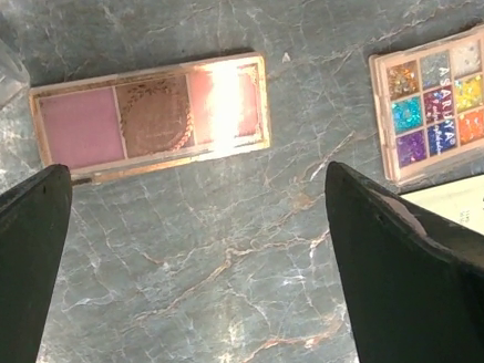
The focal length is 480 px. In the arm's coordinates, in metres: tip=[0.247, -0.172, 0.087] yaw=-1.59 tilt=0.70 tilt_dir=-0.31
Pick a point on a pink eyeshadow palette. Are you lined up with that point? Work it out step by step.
Pink eyeshadow palette: at (152, 116)
Spot straight below the gripper: (162, 123)
Error right in the picture ≈ -0.005 m
Error up in the picture ≈ 0.004 m
Picture right, in the arm's axes = (cos(yaw), sin(yaw)) = (cos(-1.59), sin(-1.59)) = (-0.019, -1.000)
Picture up, in the arm's axes = (-sin(yaw), cos(yaw)) = (1.000, -0.019)
Move = error right × picture right + error up × picture up = -0.005 × (-0.019, -1.000) + 0.004 × (1.000, -0.019) = (0.004, 0.005) m
New position = tip + move = (0.247, -0.172) + (0.004, 0.005) = (0.251, -0.167) m
Length of the move = √(0.004² + 0.005²) = 0.006 m
Lined up (within 0.02 m)? 0.006 < 0.02, so yes
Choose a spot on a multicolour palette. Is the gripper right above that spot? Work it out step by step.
Multicolour palette: at (440, 102)
Spot straight below the gripper: (162, 123)
Error right in the picture ≈ 0.148 m
Error up in the picture ≈ 0.002 m
Picture right, in the arm's axes = (cos(yaw), sin(yaw)) = (cos(-1.59), sin(-1.59)) = (-0.019, -1.000)
Picture up, in the arm's axes = (-sin(yaw), cos(yaw)) = (1.000, -0.019)
Move = error right × picture right + error up × picture up = 0.148 × (-0.019, -1.000) + 0.002 × (1.000, -0.019) = (-0.001, -0.148) m
New position = tip + move = (0.247, -0.172) + (-0.001, -0.148) = (0.246, -0.320) m
Length of the move = √((-0.001)² + (-0.148)²) = 0.148 m
Lined up (within 0.02 m)? 0.148 ≥ 0.02, so no
